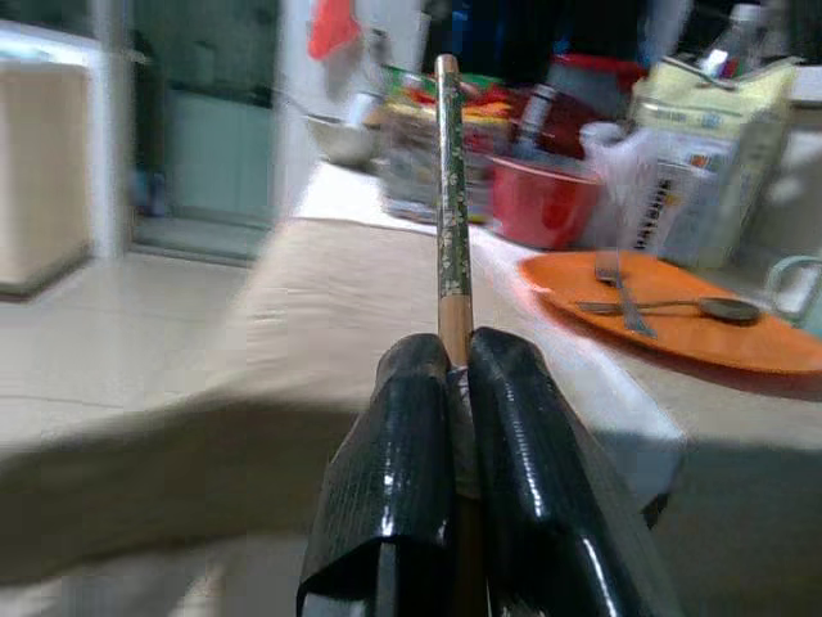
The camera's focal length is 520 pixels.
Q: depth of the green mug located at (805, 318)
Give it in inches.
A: about 17.0 in
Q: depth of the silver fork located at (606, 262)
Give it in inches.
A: about 19.7 in
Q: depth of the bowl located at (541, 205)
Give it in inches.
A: about 21.7 in
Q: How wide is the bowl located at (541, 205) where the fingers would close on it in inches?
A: about 4.2 in
